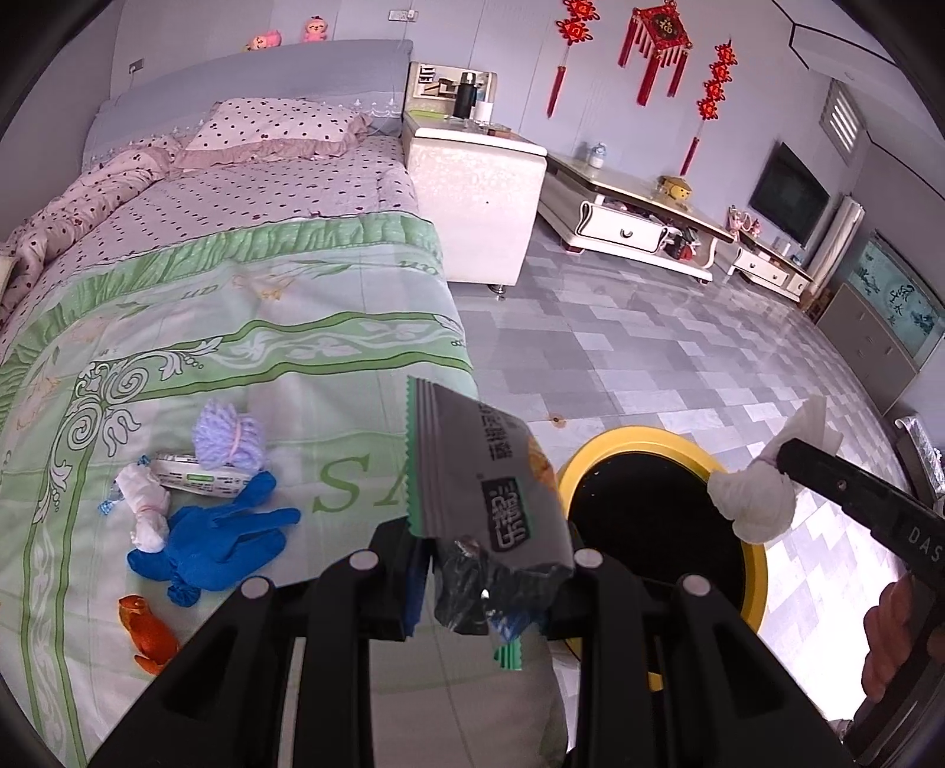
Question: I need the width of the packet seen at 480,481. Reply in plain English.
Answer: Something like 0.038 m.

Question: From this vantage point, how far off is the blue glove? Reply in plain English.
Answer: The depth is 0.196 m.

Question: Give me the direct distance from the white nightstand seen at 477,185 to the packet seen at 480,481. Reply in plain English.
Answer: About 1.182 m.

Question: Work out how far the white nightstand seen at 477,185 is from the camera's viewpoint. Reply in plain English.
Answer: The white nightstand seen at 477,185 sits about 1.023 m away.

